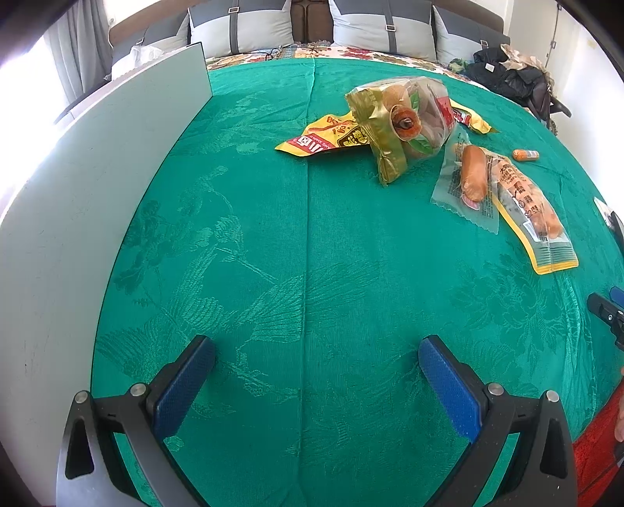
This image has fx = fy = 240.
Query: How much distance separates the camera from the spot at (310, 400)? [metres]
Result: 0.099 m
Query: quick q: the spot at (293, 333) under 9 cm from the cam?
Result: Nope
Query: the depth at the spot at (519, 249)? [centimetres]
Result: 13.9 cm
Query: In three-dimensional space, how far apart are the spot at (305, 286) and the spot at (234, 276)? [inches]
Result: 1.6 in
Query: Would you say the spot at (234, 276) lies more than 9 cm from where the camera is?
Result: Yep
